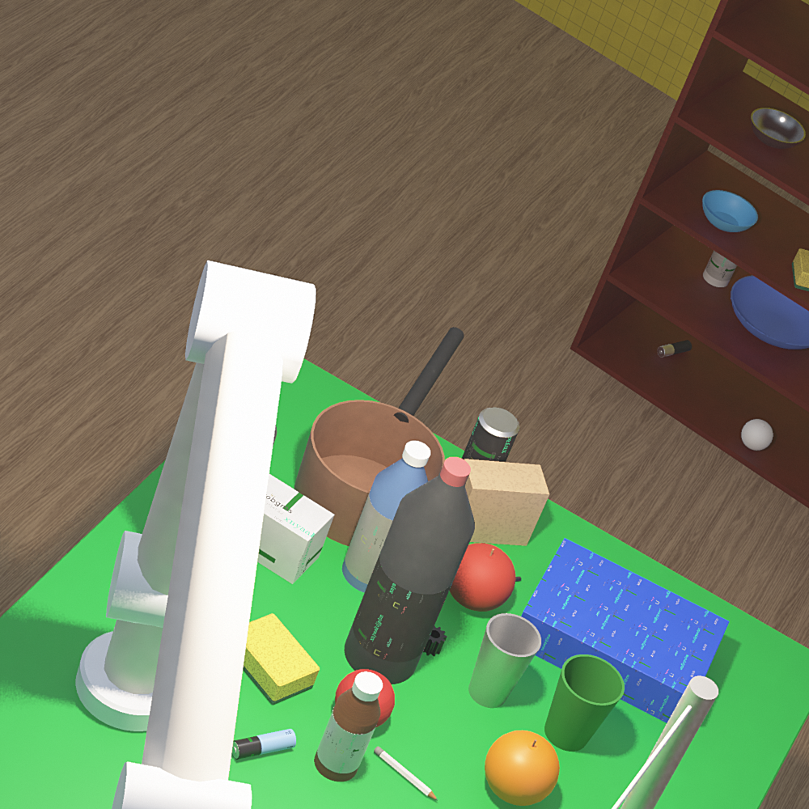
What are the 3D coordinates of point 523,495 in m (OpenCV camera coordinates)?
(0.147, 0.112, 2.771)

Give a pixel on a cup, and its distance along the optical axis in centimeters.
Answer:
(582, 700), 252.8 centimeters

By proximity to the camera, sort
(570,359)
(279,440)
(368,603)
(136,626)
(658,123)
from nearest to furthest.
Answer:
(136,626)
(368,603)
(279,440)
(570,359)
(658,123)

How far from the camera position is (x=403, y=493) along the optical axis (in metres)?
2.599

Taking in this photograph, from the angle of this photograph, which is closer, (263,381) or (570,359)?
(263,381)

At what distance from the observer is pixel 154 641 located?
2.380 metres

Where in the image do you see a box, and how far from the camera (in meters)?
[623,627], 2.693 meters

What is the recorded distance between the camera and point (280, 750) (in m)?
2.470

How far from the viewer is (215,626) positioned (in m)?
1.862

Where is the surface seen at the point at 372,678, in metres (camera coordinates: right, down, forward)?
(-0.034, 0.292, 2.405)

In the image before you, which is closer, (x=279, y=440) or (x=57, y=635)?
(x=57, y=635)

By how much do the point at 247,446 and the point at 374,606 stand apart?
61.2 cm

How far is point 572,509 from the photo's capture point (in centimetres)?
385.8

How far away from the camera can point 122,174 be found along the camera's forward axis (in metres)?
4.206

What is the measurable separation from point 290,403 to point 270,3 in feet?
6.806

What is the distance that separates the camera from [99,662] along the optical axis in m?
2.452

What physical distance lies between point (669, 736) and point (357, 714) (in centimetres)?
38.5

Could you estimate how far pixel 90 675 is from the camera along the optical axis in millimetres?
2435

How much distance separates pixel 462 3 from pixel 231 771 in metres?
2.911
